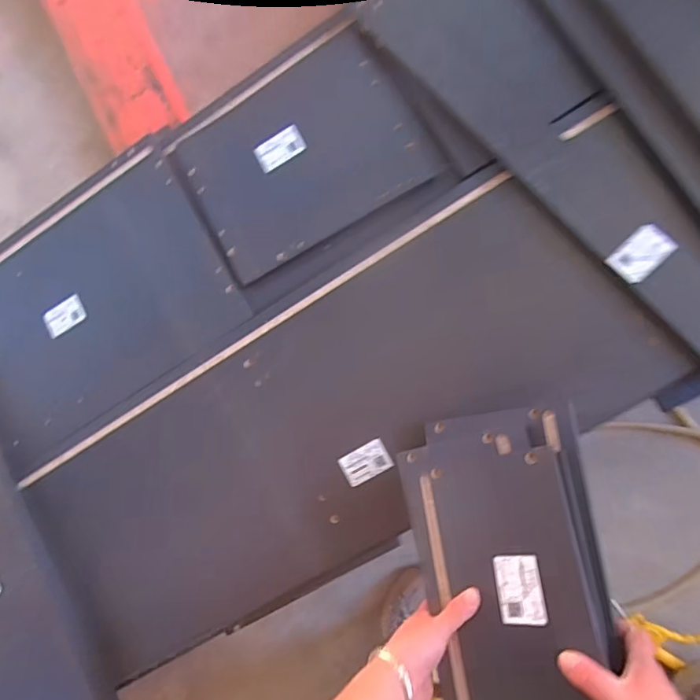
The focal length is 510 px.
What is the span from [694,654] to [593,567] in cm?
46.5

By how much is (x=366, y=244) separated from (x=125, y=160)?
376 mm

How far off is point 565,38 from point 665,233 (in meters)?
0.260

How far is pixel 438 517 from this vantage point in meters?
0.553

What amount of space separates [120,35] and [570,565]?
3.687ft

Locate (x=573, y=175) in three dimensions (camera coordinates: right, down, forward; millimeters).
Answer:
(269, -209, 609)

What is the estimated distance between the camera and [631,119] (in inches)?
23.58

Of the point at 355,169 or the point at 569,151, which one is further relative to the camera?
the point at 355,169

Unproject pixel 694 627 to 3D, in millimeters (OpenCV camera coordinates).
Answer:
(539, 434, 793)

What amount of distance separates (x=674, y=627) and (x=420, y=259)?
0.709 metres

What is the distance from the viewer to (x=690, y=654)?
0.774 metres

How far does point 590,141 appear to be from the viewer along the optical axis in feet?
2.006

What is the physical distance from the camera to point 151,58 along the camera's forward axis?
952 millimetres

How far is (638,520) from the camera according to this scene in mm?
828

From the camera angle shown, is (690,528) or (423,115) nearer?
(423,115)

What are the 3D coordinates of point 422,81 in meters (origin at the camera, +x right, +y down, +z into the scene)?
(0.095, -0.350, 0.660)

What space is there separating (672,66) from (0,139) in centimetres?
118.7

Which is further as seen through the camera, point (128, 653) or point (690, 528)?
point (690, 528)

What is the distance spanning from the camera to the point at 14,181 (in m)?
1.050

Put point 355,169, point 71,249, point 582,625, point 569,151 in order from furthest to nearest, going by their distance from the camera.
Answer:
point 71,249 → point 355,169 → point 569,151 → point 582,625

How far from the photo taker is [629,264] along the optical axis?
1.946 ft

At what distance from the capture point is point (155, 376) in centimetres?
73.3

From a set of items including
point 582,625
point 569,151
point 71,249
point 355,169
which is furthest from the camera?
point 71,249
